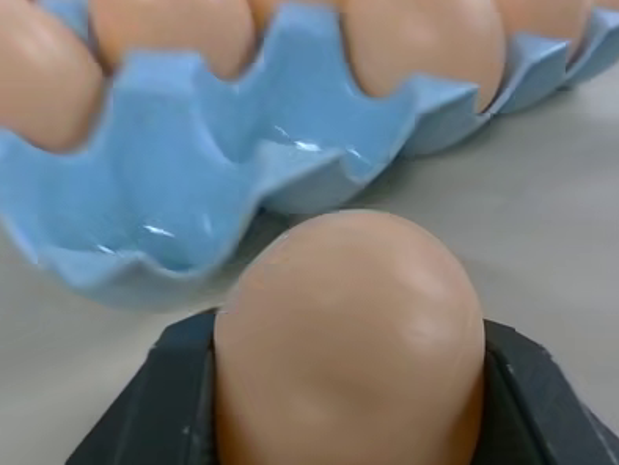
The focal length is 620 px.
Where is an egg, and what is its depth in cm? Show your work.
Location: (349, 336)
Edges: (217, 375), (481, 375)
Apparent span = 481 − 217 = 264 px
Actual span ≈ 3.4 cm
Depth = focal length × actual span / apparent span = 620 × 3.4 / 264 = 8.0 cm
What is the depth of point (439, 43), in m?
0.162
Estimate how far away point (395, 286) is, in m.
0.076
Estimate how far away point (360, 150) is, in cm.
17.2
